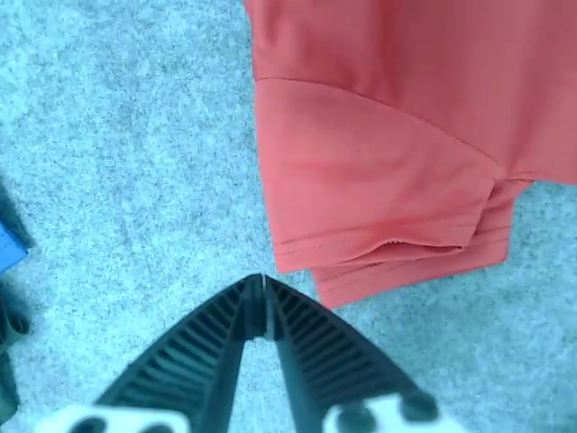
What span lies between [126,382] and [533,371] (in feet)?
0.843

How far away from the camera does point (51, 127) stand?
21.7 centimetres

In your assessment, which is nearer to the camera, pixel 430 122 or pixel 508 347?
pixel 430 122

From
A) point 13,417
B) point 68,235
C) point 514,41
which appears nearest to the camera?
point 514,41

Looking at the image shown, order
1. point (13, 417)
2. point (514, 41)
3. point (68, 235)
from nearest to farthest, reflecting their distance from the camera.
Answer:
point (514, 41), point (68, 235), point (13, 417)

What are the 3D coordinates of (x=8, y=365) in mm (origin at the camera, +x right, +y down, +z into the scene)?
(-173, 92, 252)

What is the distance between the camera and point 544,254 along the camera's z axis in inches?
9.23

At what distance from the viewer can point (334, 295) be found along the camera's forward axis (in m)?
0.235

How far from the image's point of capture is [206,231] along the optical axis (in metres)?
0.231

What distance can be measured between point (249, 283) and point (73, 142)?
148mm

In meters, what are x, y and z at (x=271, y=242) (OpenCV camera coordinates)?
(-0.009, 0.014, 0.231)

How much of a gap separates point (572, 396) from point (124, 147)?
0.312m

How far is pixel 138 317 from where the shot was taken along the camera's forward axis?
0.803 feet

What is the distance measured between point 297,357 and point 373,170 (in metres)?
0.133

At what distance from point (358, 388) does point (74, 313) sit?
0.213 m

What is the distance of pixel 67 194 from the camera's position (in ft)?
0.742

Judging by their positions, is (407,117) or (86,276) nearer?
(407,117)

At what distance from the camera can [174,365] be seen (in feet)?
0.309

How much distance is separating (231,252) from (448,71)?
15.0 cm

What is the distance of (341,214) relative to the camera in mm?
217

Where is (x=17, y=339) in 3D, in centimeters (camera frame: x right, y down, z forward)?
(-15.7, 7.2, 23.8)

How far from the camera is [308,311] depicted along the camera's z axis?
0.117 m

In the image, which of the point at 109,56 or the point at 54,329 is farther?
the point at 54,329
